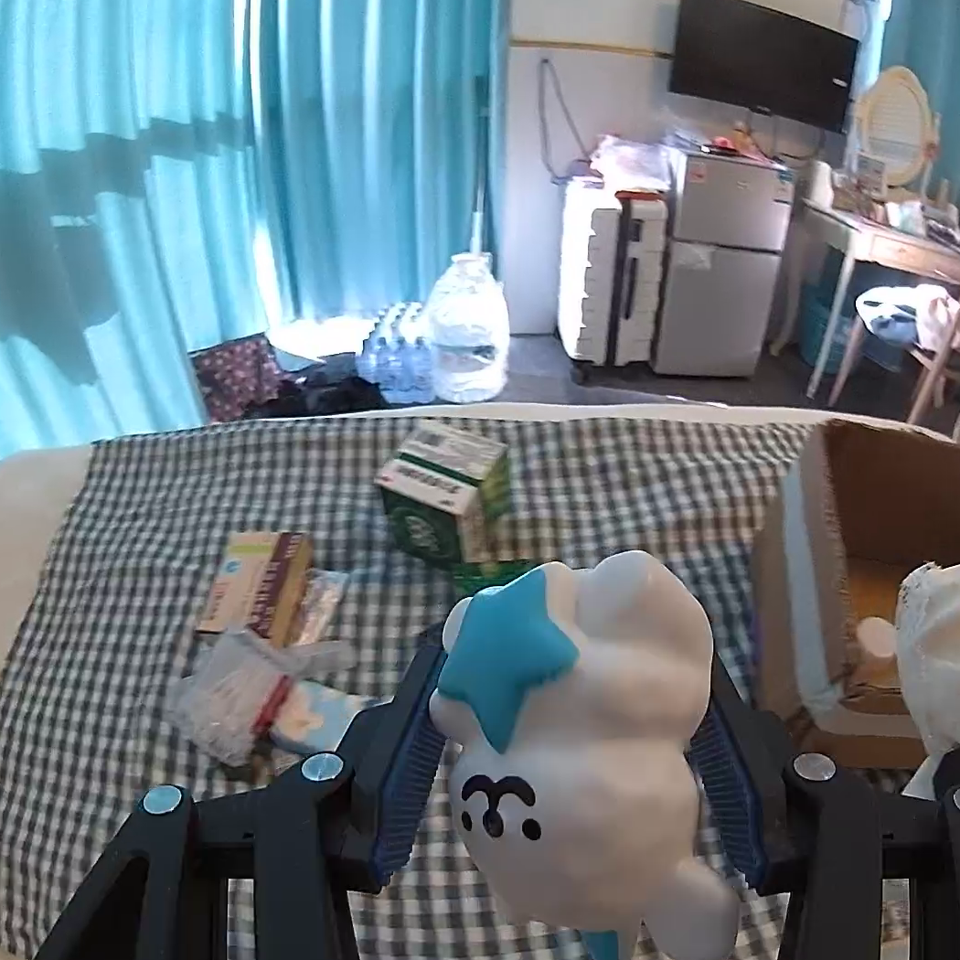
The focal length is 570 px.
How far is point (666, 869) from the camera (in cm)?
7.0
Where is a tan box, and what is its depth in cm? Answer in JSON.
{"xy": [874, 504], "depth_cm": 44.5}
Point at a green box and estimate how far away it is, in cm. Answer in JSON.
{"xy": [448, 483], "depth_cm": 41.5}
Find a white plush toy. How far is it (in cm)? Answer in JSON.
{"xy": [575, 677], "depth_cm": 7.7}
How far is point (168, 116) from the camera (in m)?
0.973
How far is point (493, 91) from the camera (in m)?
1.524
